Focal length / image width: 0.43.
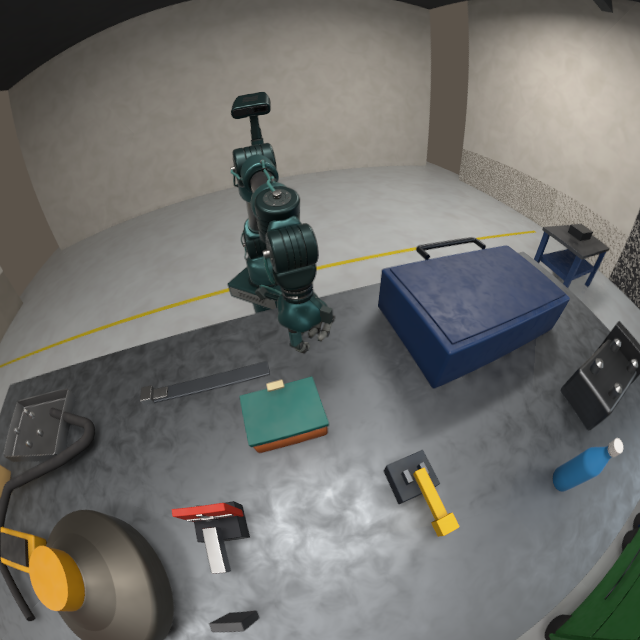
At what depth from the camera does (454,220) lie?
3.394 meters

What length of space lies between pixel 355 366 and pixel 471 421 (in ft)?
1.173

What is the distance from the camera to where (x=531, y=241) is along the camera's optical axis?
3.019 meters

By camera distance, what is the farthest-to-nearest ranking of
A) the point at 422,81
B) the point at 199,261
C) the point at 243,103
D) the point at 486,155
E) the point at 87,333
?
the point at 422,81 → the point at 486,155 → the point at 199,261 → the point at 87,333 → the point at 243,103

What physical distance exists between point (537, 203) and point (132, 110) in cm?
743.1

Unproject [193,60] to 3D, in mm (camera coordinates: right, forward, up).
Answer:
(-2284, 2994, 4685)

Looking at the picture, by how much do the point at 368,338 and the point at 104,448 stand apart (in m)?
0.886

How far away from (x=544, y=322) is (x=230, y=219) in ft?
13.021

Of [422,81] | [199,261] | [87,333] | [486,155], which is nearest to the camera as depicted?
[87,333]

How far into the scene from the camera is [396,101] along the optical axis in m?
4.576

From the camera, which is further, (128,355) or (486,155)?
(486,155)

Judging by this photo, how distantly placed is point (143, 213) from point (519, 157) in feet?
24.104

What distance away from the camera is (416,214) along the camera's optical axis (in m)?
3.520

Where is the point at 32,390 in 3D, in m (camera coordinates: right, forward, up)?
(-1.251, 0.695, -0.307)

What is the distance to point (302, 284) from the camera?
470 millimetres

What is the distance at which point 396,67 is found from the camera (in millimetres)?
3983

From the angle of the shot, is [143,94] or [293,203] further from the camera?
[143,94]

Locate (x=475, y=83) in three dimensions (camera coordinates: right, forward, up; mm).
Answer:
(3000, 3288, 4563)

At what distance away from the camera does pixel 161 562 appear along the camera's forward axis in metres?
0.363

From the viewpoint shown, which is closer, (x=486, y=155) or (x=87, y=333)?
(x=87, y=333)

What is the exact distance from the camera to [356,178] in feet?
15.992

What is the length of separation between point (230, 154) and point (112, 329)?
4124 millimetres

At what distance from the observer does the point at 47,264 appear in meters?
3.867
